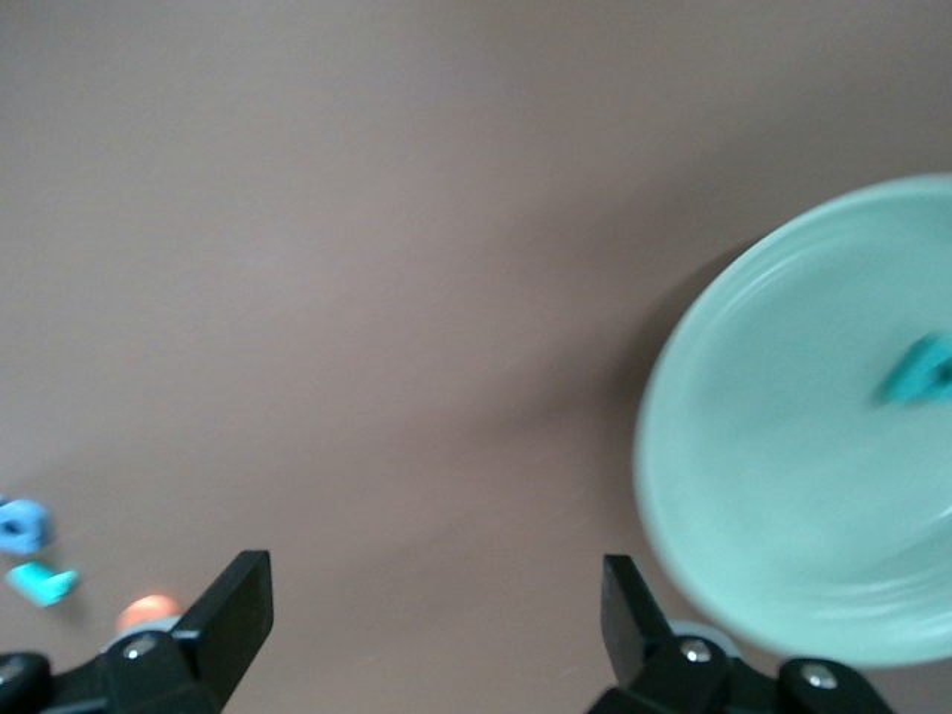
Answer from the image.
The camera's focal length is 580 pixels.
If the arm reached for the image centre instead of the green plate at (774, 476), which way would it be off from the green plate at (774, 476), left or right?
left

When the blurred teal letter is dragged toward the photo's centre, which side of it leads, right or left?
left

Of the right or left border of the picture, which does the blurred teal letter sit away from?
left

Would the test x > width / 2 evaluate to true for the green plate at (774, 476)?
yes

